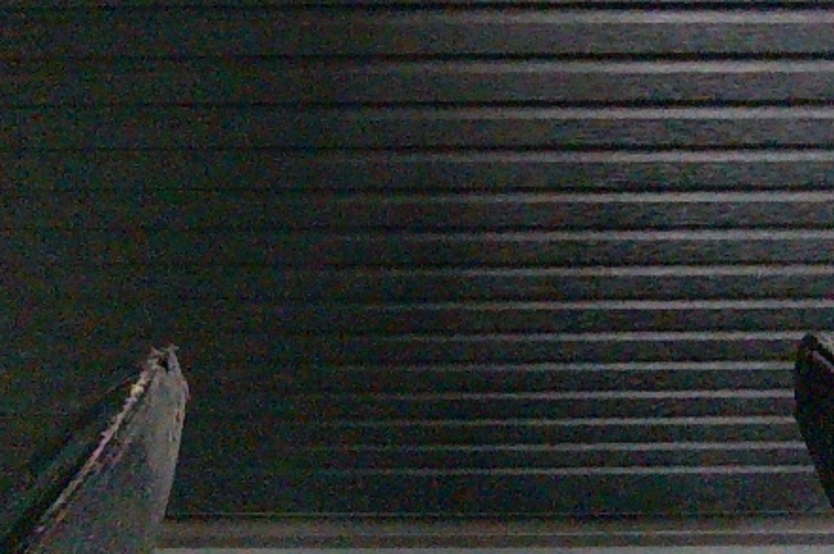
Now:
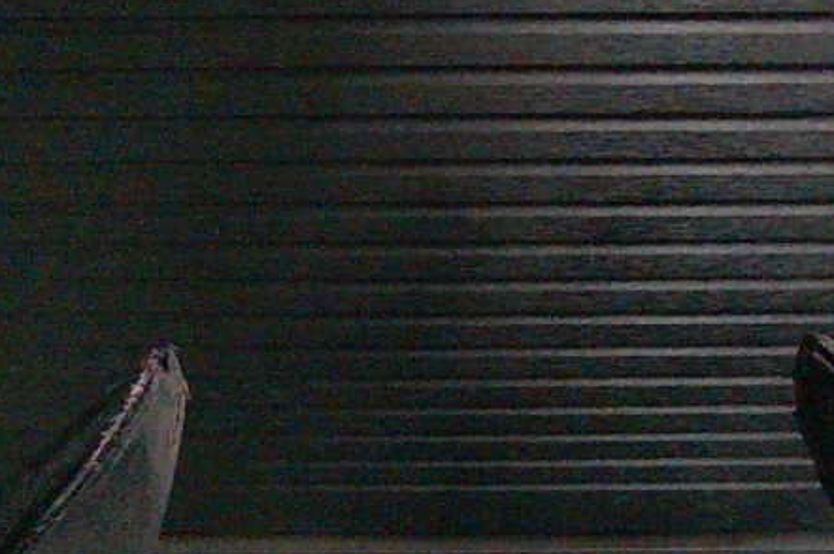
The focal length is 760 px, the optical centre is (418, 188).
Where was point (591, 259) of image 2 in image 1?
[591, 244]
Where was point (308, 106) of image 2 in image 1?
[312, 96]
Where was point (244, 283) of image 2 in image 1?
[248, 271]
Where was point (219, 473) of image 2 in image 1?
[223, 459]
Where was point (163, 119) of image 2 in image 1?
[169, 109]
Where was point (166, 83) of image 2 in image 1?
[173, 73]
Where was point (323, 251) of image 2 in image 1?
[326, 239]
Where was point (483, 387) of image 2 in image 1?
[484, 372]
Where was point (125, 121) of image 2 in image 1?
[131, 111]
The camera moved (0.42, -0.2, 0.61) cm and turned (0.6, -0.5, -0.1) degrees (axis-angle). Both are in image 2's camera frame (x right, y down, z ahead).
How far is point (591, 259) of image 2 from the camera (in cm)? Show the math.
In image 1: (591, 244)
Lens distortion: small
With the camera's turn undone = (591, 244) rotated by (-0.6, 0.5, 0.1) degrees = (598, 252)
Parallax in x = 598 - 591 = 7 px, too small to triangulate
Estimated depth ≈ 36.8 cm
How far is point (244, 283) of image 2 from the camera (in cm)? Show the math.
In image 1: (248, 271)
Lens distortion: small
With the camera's turn undone = (248, 271) rotated by (-0.6, 0.5, 0.1) degrees = (255, 279)
Parallax in x = 255 - 244 = 11 px
Pixels from centre = 255 - 418 = -163 px
Depth = (focal length × move right - pixels from centre × move ahead) / parallax = (760 × 0.42 - (-163) × 0.61) / 11 = (319.2 - (-99.43)) / 11 = 418.63 / 11 = 38.1 cm
